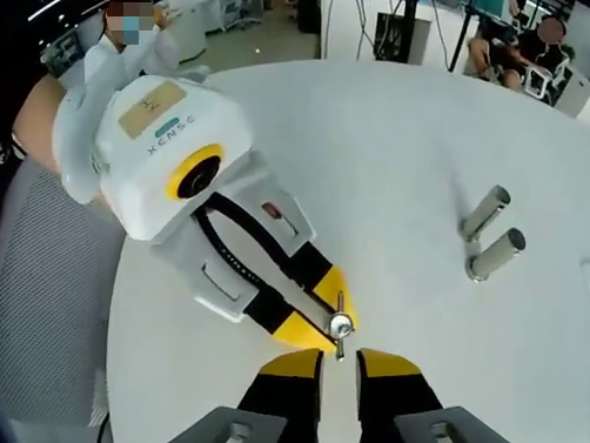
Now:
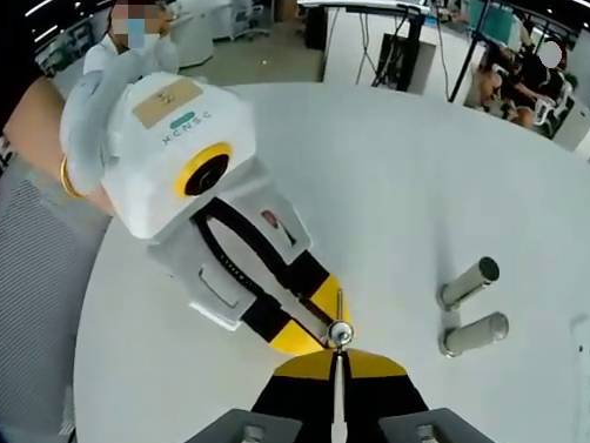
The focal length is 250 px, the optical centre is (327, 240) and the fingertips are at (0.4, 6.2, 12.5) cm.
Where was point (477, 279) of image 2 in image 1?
[493, 204]
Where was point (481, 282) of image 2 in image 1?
[496, 207]
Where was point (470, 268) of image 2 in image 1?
[484, 199]
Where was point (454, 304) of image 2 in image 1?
[474, 235]
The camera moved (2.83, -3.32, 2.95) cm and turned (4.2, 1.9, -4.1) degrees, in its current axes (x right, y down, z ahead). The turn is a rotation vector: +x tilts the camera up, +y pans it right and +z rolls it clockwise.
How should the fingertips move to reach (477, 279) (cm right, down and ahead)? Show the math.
In image 1: (493, 204)
Lens distortion: too large to triangulate
Depth by eye ~ 15.0 cm
Right of the camera ~ 10.5 cm
Down from the camera ~ 2.7 cm
From the fingertips = (right, down, depth) - fingertips = (10.5, 2.7, 15.0) - (0.4, 6.2, 12.5) = (10.1, -3.5, 2.5) cm
Between the fingers? no
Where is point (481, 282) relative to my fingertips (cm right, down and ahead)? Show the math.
In image 1: (496, 207)
Lens distortion: too large to triangulate
Depth by eye ~ 14.8 cm
Right of the camera ~ 10.7 cm
Down from the camera ~ 2.9 cm
From the fingertips = (right, down, depth) - fingertips = (10.7, 2.9, 14.8) - (0.4, 6.2, 12.5) = (10.3, -3.3, 2.3) cm
Between the fingers? no
